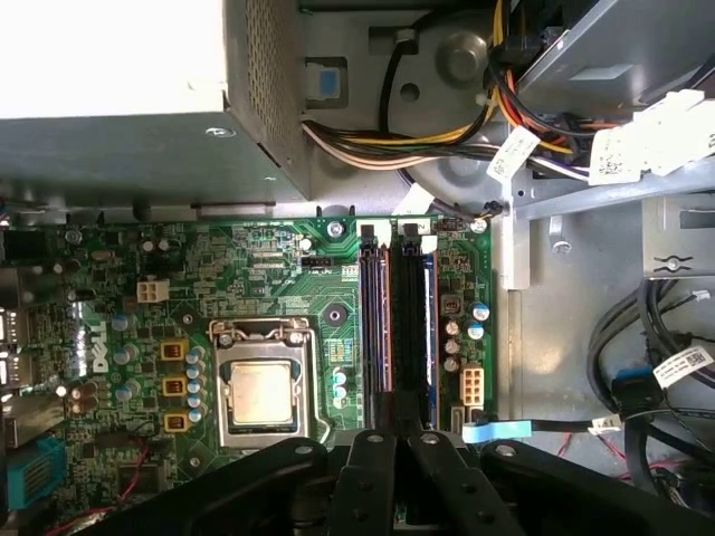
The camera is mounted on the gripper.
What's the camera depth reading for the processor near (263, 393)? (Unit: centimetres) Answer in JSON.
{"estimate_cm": 22}

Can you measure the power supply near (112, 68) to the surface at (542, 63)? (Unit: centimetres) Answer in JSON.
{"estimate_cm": 14}

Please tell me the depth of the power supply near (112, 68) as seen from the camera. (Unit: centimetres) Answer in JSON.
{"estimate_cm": 8}

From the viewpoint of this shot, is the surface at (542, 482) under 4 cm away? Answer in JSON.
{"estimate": false}

